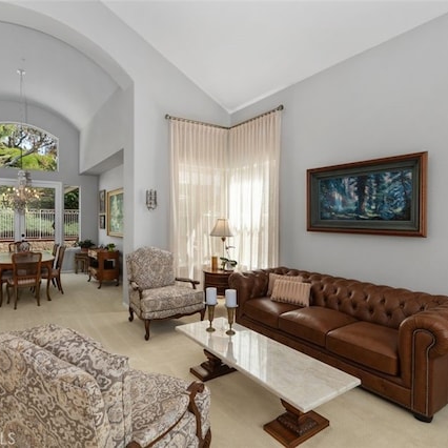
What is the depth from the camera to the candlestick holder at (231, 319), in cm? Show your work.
Opposite edges: (231, 307), (230, 336)
Real size across the view ≈ 25.3 cm
Apparent size = √((231 - 230)² + (336 - 307)²) = 29 px
Focal length ≈ 320 px
Depth = focal length · real size / apparent size = 320 · 25.3 / 29 = 279.2 cm
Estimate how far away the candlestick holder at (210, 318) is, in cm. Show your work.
Opposite edges: (210, 304), (210, 332)
Real size across the view ≈ 24.6 cm
Apparent size = 332 - 304 = 28 px
Depth = focal length · real size / apparent size = 320 · 24.6 / 28 = 281.1 cm
